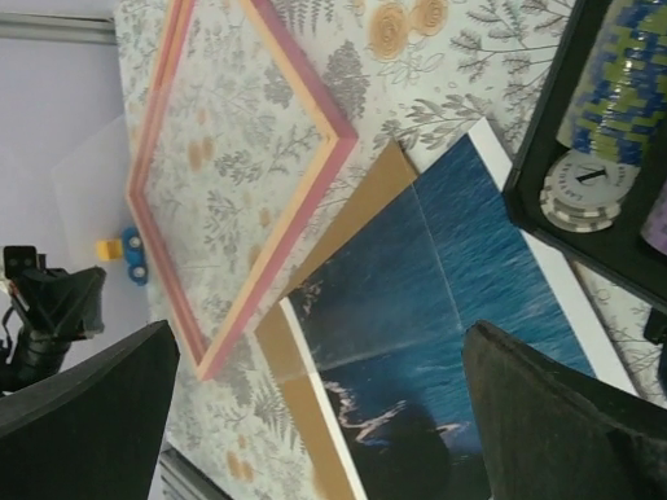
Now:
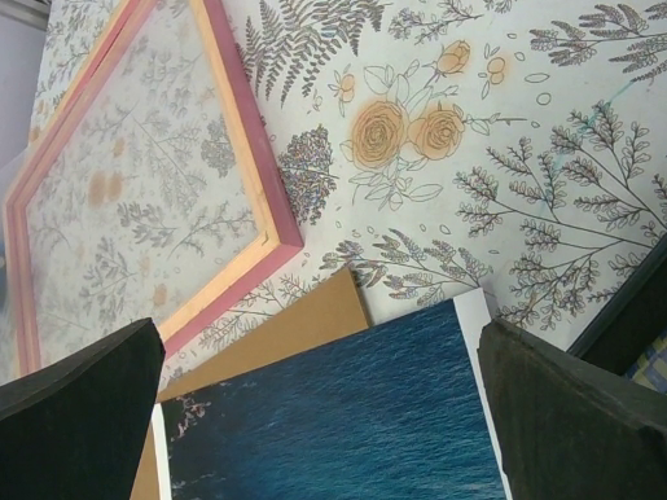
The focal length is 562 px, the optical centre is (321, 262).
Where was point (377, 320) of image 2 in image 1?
[422, 170]
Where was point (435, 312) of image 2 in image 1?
[459, 147]
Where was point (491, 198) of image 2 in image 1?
[478, 49]
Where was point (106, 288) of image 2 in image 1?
[223, 228]
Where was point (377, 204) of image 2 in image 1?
[402, 84]
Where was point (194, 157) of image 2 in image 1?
[261, 101]
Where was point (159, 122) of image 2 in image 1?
[227, 83]
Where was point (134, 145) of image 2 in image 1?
[213, 110]
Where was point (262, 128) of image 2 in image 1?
[304, 59]
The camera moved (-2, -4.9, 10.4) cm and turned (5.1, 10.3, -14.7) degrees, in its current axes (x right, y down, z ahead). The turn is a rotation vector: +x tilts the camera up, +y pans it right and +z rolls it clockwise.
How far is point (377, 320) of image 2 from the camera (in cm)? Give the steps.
In image 1: (422, 170)
Lens distortion: small
With the camera's turn undone = (422, 170) rotated by (-5.1, -10.3, 14.7) degrees = (334, 237)
Disparity in y = 237 - 320 = -83 px
Pixels from centre = 237 - 262 = -25 px
Depth = (focal length · move down - pixels from centre · move ahead) / disparity = (562 · (-4.9) - (-25) · 10.4) / (-83) = (-2753.8 - (-260)) / (-83) = -2493.8 / (-83) = 30.0 cm
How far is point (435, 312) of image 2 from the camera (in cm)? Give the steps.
In image 1: (459, 147)
Lens distortion: small
With the camera's turn undone = (459, 147) rotated by (-5.1, -10.3, 14.7) degrees = (373, 225)
Disparity in y = 225 - 312 = -87 px
Pixels from centre = 225 - 262 = -37 px
Depth = (focal length · move down - pixels from centre · move ahead) / disparity = (562 · (-4.9) - (-37) · 10.4) / (-87) = (-2753.8 - (-384.8)) / (-87) = -2369 / (-87) = 27.2 cm
